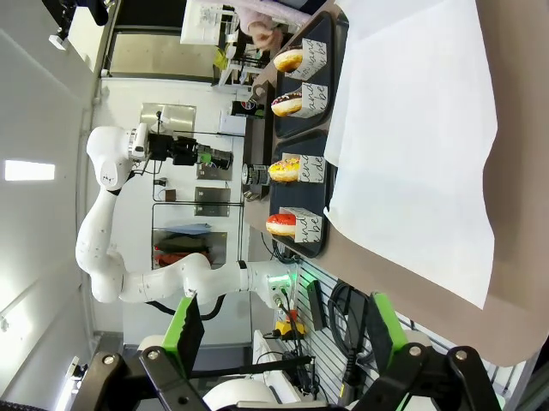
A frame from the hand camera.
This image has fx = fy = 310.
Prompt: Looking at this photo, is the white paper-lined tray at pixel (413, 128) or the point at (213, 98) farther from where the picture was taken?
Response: point at (213, 98)

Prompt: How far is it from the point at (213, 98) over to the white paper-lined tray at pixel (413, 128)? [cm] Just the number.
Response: 287.5

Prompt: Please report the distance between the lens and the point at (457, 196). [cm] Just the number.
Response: 28.6

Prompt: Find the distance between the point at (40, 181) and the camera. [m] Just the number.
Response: 1.787

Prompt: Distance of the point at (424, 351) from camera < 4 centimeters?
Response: No.

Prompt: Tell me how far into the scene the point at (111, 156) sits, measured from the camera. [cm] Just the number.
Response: 77.1

